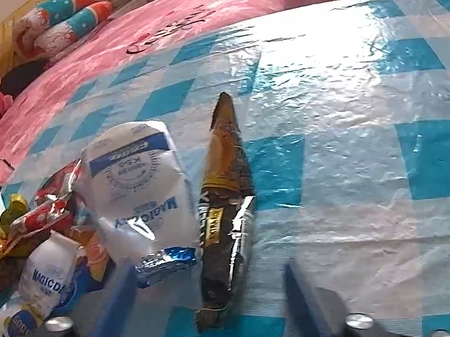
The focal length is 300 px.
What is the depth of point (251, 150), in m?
0.188
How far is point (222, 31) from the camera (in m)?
0.358
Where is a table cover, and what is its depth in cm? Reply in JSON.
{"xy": [429, 100], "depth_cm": 14.9}
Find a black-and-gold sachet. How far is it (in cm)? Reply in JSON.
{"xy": [226, 208], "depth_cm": 13.3}
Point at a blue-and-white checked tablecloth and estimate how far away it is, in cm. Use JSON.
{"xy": [429, 167], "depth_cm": 12.4}
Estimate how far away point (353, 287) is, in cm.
11.0
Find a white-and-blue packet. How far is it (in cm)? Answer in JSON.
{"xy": [137, 178], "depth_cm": 15.2}
